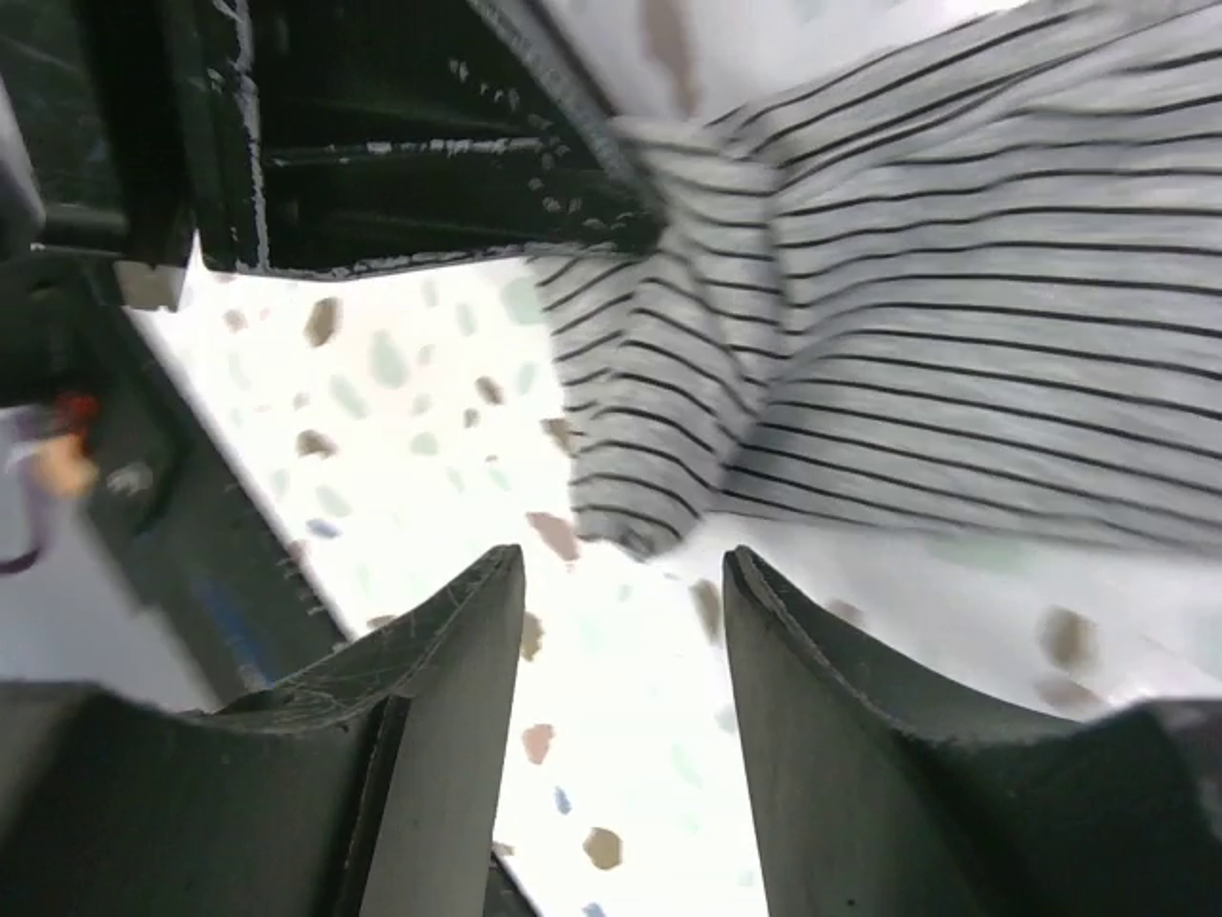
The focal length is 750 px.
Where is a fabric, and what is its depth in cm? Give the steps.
Pixel: (923, 306)
Edges: (877, 58), (883, 524)
Span in the image = sqrt((883 - 877)^2 + (524 - 58)^2) = 466 px
Physical span: about 9.5 cm
Distance = focal length * physical span / span in the image = 750 * 9.5 / 466 = 15.3 cm
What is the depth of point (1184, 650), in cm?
14.8
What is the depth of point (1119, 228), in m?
0.133
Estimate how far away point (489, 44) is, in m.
0.118
